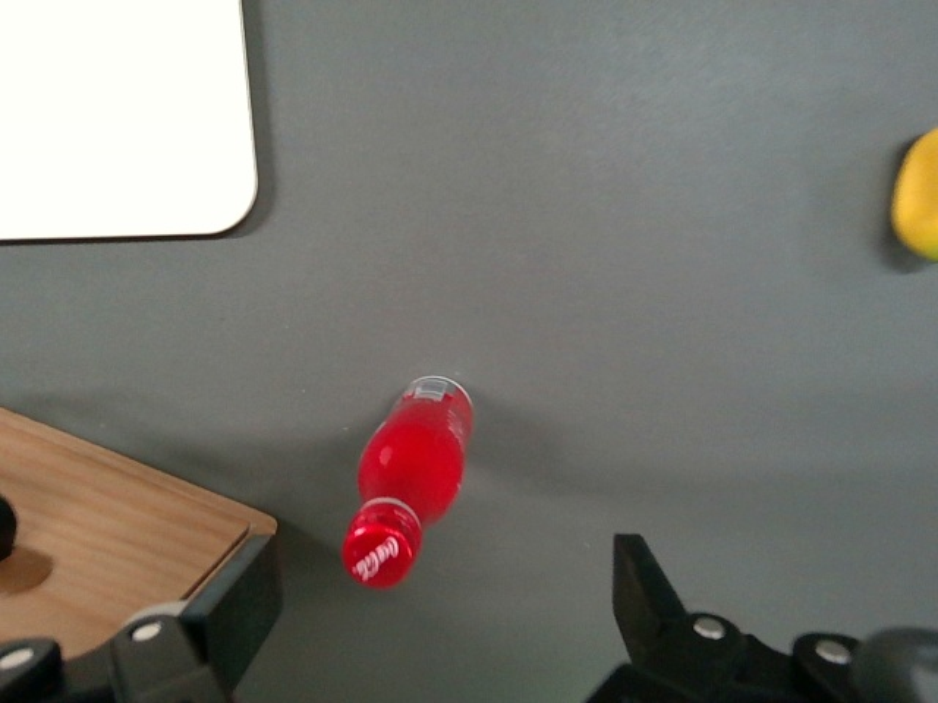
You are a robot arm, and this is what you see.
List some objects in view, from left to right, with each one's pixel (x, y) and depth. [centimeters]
1. white rectangular board: [119, 117], 35.6 cm
2. red plastic bottle: [411, 470], 25.8 cm

